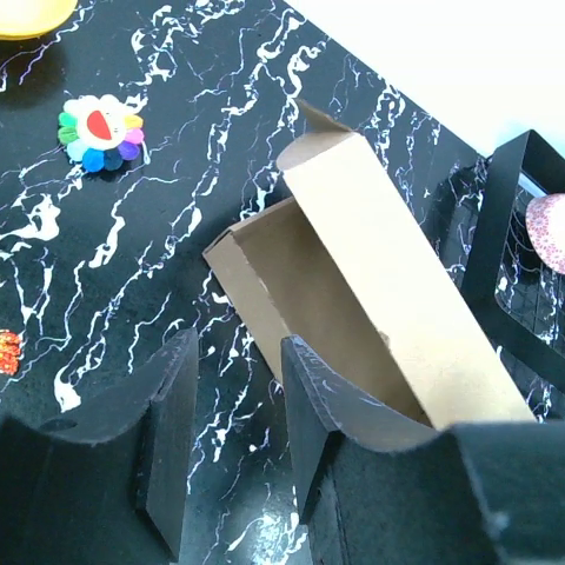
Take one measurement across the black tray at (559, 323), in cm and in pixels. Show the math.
Physical size ≈ 31.1 cm
Opposite edges: (542, 138), (542, 377)
Size in the image = 377 - 138 = 239 px
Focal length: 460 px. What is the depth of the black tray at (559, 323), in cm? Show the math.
Depth = focal length · physical size / size in the image = 460 · 31.1 / 239 = 59.9 cm
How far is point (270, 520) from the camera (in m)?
0.38
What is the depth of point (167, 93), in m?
0.45
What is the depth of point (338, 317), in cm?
43.9
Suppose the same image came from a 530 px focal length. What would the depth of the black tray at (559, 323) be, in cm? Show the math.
Depth = focal length · physical size / size in the image = 530 · 31.1 / 239 = 69.0 cm
